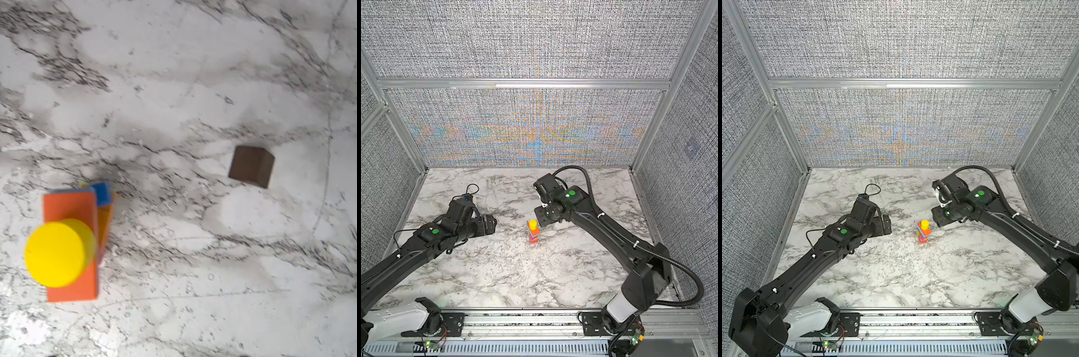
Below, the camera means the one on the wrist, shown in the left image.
Q: Is the yellow cylinder at (58, 253) nearer the camera than the dark brown block at (250, 166), or is it the reverse?
A: the dark brown block
B: the yellow cylinder
A: B
Q: is the dark brown block at (250, 166) over 20 millimetres wide
A: No
B: Yes
A: B
Q: So how far away from us is the orange slab at (66, 210) in this picture?
A: 180 millimetres
B: 91 millimetres
C: 253 millimetres
D: 128 millimetres
A: A
Q: Now find how far the orange slab at (66, 210) is from the yellow cylinder at (58, 253).
A: 18 millimetres
B: 37 millimetres
A: B
